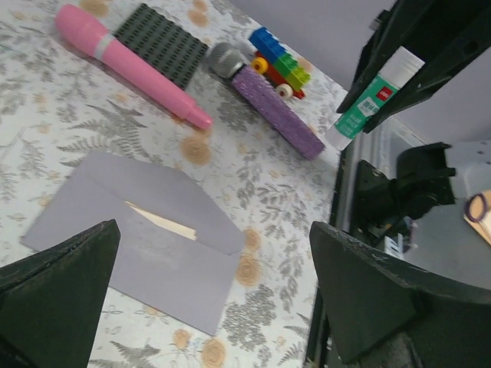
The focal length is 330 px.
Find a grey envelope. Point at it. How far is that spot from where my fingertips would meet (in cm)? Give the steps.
Where the fingertips would meet: at (211, 229), depth ≈ 14.9 cm
Grey envelope: at (173, 270), depth ≈ 36.6 cm
Forward = object depth − fingertip depth = 36.6 − 14.9 = 21.7 cm
Right of the fingertips ≈ -4.6 cm
Down from the fingertips ≈ 7.3 cm
Straight-line distance = √(forward² + right² + down²) = √(21.7² + (-4.6)² + 7.3²) = 23.4 cm
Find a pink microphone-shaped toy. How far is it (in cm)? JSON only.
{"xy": [82, 30], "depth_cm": 40.8}
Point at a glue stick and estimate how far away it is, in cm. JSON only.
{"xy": [403, 65], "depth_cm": 21.8}
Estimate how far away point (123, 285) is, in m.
0.337
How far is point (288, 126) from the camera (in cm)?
52.9
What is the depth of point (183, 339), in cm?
34.3
